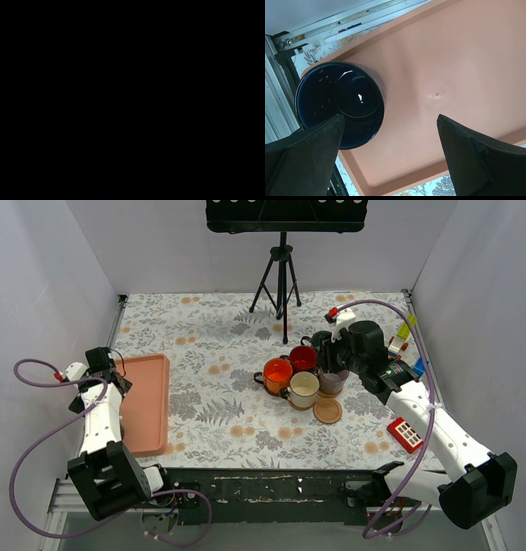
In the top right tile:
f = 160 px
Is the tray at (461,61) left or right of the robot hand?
Right
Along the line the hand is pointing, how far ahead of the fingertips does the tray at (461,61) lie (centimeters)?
11.1 cm
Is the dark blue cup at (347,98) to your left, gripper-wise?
Yes
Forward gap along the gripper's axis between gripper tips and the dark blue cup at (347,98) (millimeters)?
73 mm
